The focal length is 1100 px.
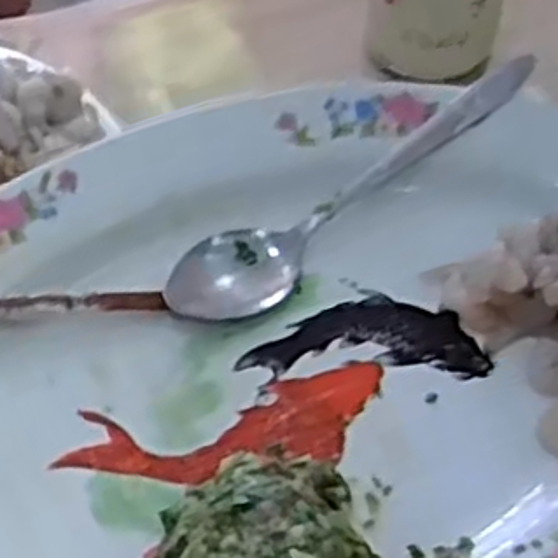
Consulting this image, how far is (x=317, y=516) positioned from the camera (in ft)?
1.10

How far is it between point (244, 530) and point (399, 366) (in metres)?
0.11

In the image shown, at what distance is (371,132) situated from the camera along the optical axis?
1.511ft

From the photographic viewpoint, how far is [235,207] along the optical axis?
442mm

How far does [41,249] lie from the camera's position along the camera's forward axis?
0.42 meters

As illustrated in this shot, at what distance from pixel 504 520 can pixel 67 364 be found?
165 mm

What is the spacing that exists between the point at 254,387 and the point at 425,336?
0.07 meters

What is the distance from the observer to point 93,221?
16.90 inches

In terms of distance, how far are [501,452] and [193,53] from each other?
457mm

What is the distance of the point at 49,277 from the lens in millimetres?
415

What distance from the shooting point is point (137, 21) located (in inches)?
30.47

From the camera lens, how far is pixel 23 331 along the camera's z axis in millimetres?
403

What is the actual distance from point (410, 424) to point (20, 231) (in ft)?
0.53

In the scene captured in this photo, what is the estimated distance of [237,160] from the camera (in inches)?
17.79

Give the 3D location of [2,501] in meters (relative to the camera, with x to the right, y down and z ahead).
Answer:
(-0.092, 0.074, 0.362)

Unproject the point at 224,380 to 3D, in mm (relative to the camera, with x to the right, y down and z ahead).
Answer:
(-20, 37, 402)

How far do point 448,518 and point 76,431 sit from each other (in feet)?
0.43

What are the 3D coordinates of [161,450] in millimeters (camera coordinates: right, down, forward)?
(-41, 60, 383)
